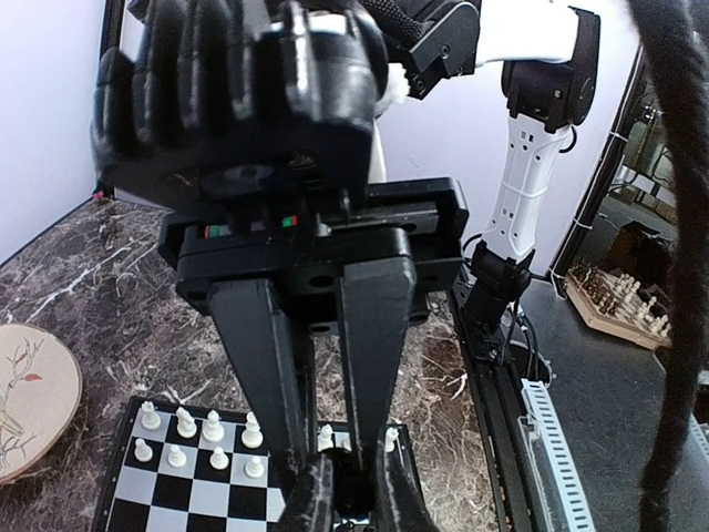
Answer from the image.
Of the spot at (127,325) and the spot at (507,298), the camera is closer to the spot at (127,325).
From the viewpoint of this photo, the spot at (392,368) is 4.0 inches away.
From the lens, the spot at (602,70) is about 20.6 inches away.
